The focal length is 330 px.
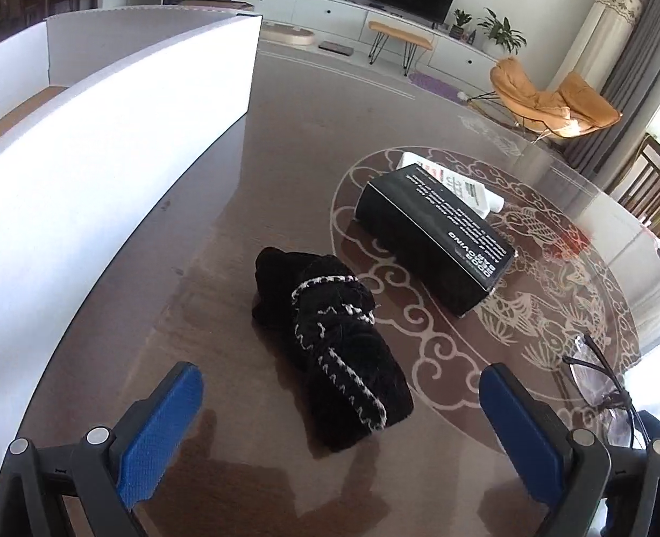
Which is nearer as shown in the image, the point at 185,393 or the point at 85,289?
the point at 185,393

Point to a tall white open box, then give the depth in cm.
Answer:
(77, 166), 10.8 cm

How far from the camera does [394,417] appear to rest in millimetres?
116

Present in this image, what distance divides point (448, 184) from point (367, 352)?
0.659 ft

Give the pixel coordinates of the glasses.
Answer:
(600,382)

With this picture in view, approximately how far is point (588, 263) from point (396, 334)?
28.3 cm

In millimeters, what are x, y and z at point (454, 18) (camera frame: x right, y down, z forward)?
(979, -2009, 1961)

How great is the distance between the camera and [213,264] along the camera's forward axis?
0.601 feet

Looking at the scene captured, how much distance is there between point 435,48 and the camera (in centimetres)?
207.7

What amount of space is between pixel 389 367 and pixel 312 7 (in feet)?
9.367

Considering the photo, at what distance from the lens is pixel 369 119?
34.6cm

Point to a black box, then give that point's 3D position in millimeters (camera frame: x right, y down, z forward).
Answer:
(433, 242), at (61, -16, 189)

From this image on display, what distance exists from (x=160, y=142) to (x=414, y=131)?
0.941 ft

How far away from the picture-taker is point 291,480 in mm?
124

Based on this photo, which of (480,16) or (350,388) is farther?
(480,16)

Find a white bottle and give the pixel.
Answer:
[454, 185]

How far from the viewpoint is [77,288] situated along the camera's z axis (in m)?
0.135

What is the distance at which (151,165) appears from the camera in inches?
6.76

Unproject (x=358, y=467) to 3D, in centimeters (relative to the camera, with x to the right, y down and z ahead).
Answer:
(1.3, 9.2, 13.3)

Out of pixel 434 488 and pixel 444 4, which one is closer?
pixel 434 488

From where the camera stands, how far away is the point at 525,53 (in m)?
1.942
